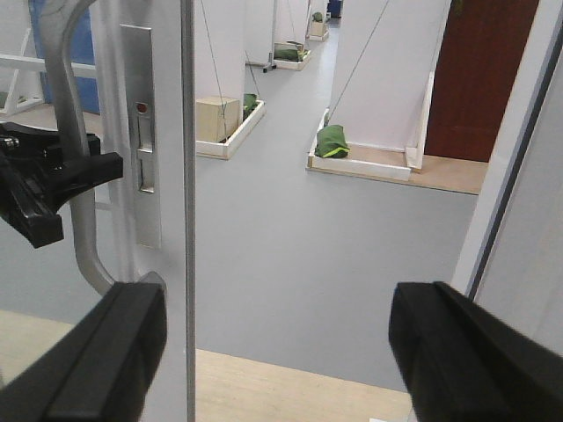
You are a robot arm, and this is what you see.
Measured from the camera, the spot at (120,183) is 41.8 cm away.
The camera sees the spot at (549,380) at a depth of 7.5 cm.
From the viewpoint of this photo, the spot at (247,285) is 170.8 cm away.
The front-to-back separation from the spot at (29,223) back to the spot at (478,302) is 12.7 cm.
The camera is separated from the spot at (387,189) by 263.4 cm.
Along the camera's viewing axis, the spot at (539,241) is 37.3 cm out.
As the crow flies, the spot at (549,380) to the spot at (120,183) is 39.8 cm.
